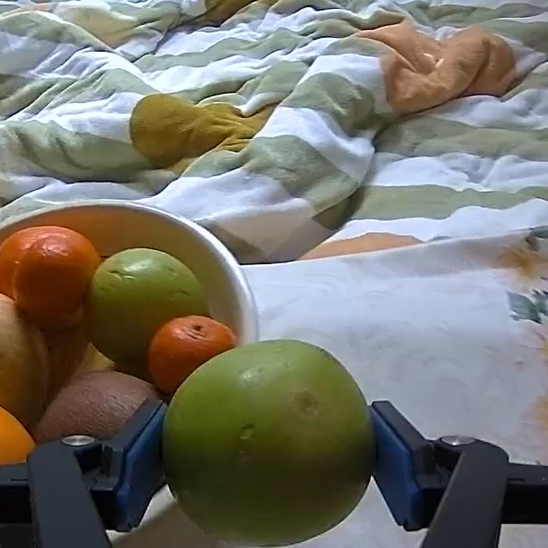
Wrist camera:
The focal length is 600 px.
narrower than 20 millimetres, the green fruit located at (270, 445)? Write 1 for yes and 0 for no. 0
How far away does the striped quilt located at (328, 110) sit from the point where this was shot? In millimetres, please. 641 millimetres.
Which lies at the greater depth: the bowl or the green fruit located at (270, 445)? The bowl.
